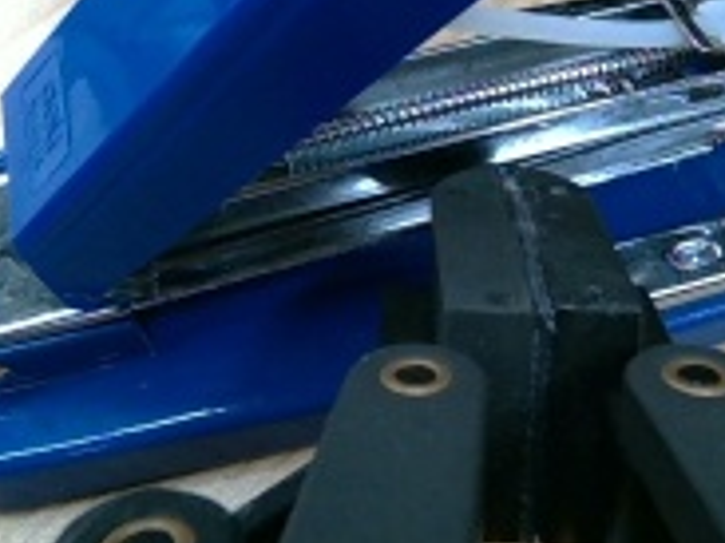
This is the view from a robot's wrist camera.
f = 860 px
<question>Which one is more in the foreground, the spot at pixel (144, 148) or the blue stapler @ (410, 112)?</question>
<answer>The spot at pixel (144, 148)</answer>
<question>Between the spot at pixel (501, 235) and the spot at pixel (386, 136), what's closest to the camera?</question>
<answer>The spot at pixel (501, 235)</answer>
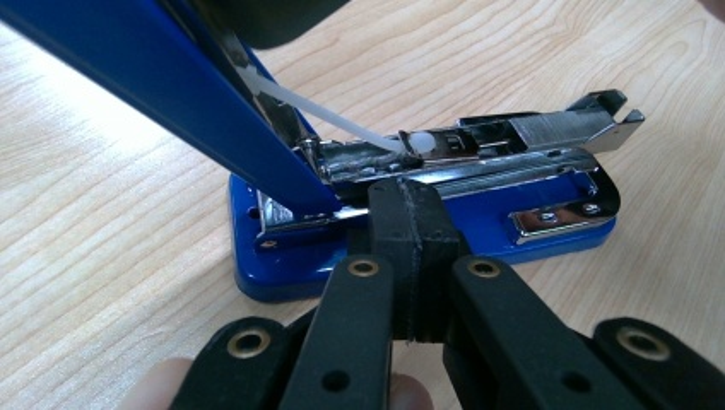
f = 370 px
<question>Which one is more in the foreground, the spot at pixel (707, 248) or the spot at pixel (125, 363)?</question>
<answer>The spot at pixel (125, 363)</answer>
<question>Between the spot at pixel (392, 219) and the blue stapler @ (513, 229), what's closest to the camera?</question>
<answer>The spot at pixel (392, 219)</answer>
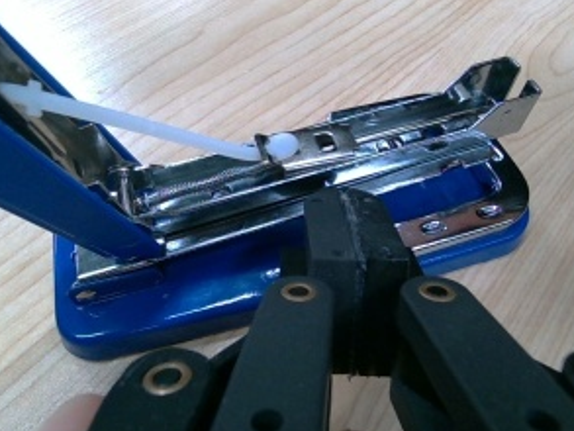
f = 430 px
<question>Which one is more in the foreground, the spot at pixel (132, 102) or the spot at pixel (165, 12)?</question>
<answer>The spot at pixel (132, 102)</answer>
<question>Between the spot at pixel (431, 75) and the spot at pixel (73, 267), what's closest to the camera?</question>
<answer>The spot at pixel (73, 267)</answer>
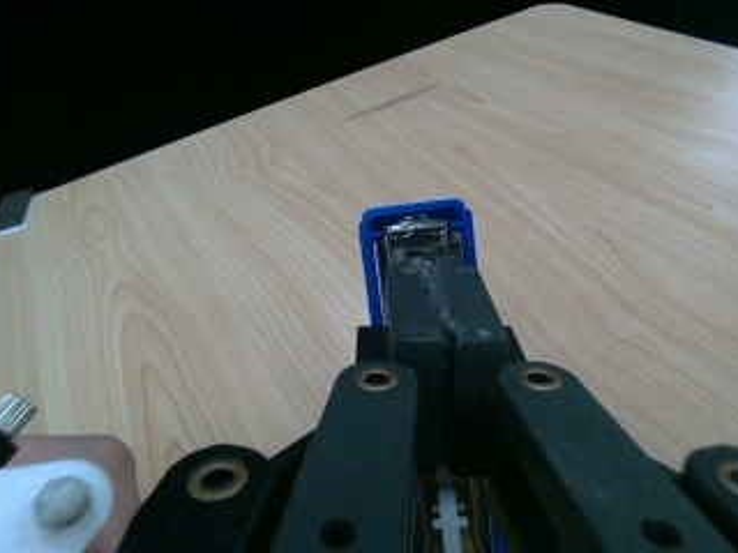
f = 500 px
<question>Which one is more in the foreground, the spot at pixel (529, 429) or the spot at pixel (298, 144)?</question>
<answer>The spot at pixel (529, 429)</answer>
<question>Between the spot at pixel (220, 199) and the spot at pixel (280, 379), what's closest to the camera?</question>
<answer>The spot at pixel (280, 379)</answer>
